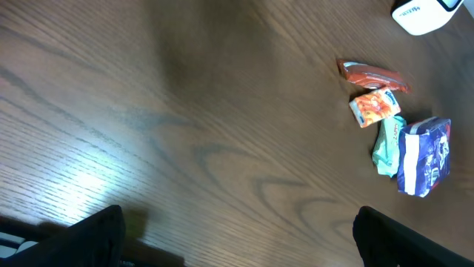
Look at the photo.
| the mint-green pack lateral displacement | right: 0.276 m |
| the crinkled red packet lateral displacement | right: 0.238 m |
